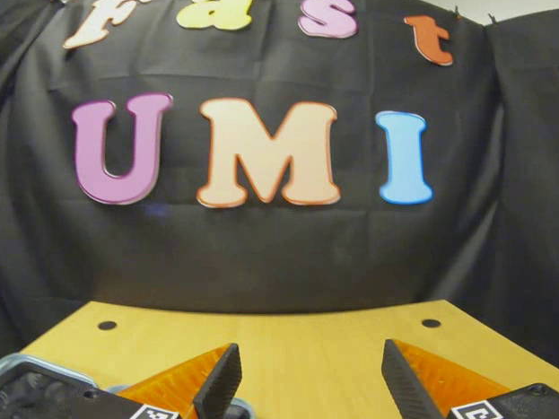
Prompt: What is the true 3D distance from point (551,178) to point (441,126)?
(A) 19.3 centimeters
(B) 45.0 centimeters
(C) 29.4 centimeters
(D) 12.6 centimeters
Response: (B)

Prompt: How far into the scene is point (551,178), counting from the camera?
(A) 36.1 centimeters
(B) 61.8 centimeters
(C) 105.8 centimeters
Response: (B)

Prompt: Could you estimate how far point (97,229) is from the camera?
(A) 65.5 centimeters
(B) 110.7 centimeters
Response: (A)

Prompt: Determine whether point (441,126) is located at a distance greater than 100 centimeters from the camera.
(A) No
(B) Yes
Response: (A)

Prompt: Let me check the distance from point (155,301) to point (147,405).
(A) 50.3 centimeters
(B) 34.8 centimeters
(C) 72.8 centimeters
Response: (C)

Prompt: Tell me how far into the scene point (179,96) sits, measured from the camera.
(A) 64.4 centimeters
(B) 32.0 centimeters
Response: (A)

